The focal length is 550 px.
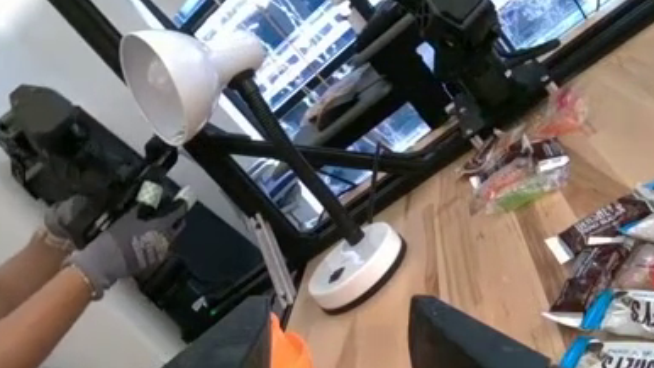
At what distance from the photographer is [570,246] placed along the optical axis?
1.379 ft

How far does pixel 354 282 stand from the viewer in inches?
25.13

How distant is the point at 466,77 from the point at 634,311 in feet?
1.437

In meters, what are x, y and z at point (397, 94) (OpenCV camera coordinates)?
(0.152, -0.196, 1.258)

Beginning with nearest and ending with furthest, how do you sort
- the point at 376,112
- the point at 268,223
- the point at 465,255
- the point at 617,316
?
the point at 617,316
the point at 465,255
the point at 268,223
the point at 376,112

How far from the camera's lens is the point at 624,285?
13.75 inches

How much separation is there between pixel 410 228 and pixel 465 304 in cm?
23.1

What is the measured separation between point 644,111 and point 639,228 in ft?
0.622

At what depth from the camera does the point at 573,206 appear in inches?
18.36

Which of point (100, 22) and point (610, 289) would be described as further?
point (100, 22)

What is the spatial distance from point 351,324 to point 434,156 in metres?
0.299

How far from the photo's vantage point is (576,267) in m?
0.392

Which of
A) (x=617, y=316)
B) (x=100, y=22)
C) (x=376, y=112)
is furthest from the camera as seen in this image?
(x=376, y=112)

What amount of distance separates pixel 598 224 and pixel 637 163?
8.0 centimetres

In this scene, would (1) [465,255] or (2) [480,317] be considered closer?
(2) [480,317]

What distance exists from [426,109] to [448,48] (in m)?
0.534

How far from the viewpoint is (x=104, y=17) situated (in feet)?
2.275

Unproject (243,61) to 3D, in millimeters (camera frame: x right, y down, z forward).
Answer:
(-92, -131, 608)

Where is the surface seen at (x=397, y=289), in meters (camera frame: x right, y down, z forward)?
(0.072, 0.110, 0.579)

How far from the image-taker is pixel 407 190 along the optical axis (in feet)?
2.675

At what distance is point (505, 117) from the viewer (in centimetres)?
72.3

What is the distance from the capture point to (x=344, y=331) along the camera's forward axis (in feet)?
1.947

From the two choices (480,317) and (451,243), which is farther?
(451,243)
